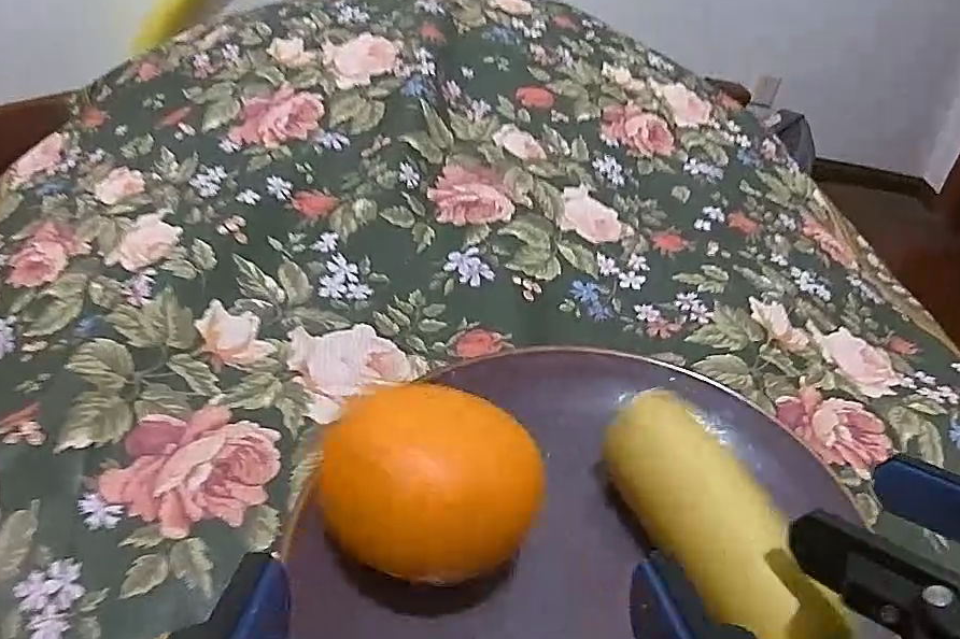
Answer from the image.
<question>If the image were spun a whole turn in its own plane, would the yellow fruit at (710, 521) lie to the right or left of the orange at (431, 483)?</question>
<answer>Right.</answer>
<question>If the robot exchanged the positions of the yellow fruit at (710, 521) and the orange at (431, 483), would the yellow fruit at (710, 521) appear on the left or right of the orange at (431, 483)?</question>
<answer>Left.</answer>
